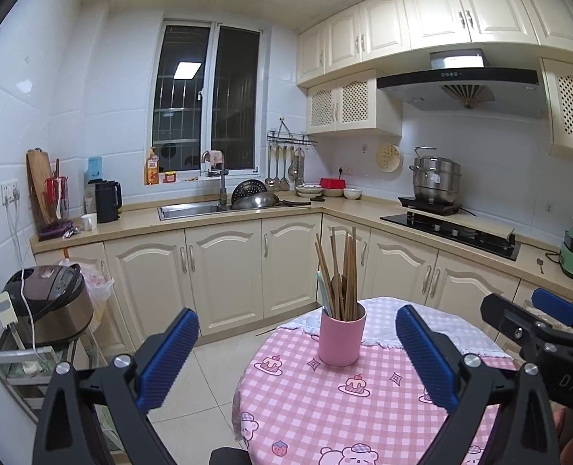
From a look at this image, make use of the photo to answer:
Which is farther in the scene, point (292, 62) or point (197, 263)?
point (292, 62)

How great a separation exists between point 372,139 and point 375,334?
169.4 centimetres

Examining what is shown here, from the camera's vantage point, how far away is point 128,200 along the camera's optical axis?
4.594 ft

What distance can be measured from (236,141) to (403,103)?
131.7 cm

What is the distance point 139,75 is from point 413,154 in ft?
6.57

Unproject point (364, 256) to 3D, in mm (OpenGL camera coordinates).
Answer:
(433, -130, -1304)

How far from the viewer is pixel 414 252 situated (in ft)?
3.35

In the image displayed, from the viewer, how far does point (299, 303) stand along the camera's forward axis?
66.03 inches

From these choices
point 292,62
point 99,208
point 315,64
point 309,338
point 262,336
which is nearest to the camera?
point 309,338

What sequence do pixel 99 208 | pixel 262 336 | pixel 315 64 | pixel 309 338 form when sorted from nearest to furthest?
pixel 309 338
pixel 99 208
pixel 262 336
pixel 315 64

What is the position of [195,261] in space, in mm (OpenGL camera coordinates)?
(-469, -146, -1200)

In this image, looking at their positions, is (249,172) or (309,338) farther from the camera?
(249,172)

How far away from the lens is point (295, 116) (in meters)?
1.92

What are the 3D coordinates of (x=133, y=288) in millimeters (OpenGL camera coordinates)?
(-781, -274, -1042)

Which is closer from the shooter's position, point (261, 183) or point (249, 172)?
point (261, 183)

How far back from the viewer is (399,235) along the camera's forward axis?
1093 mm

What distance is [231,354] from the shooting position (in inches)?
50.92

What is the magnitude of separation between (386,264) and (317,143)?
1.35 metres

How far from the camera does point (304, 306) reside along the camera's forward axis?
1705 mm

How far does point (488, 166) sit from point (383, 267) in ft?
3.04

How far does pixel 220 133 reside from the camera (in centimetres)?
173.9

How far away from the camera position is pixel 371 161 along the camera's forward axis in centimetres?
183.2

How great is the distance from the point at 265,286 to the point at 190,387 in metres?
0.76
